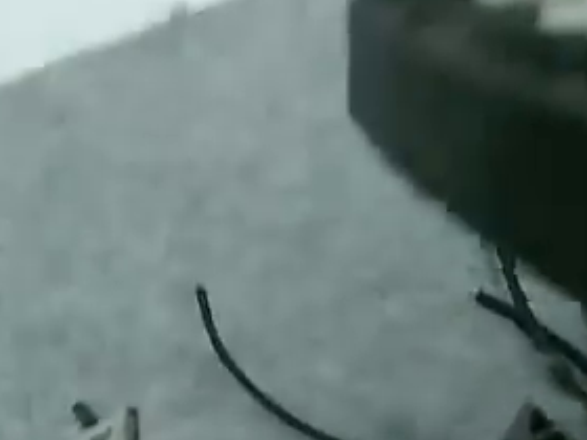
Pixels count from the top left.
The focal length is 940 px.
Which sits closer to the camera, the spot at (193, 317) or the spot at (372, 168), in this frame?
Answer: The spot at (193, 317).
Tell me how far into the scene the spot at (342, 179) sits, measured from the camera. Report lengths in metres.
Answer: 0.441 m.
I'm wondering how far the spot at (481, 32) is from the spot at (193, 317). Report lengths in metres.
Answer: 0.296 m.
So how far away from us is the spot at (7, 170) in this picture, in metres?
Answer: 0.443 m.
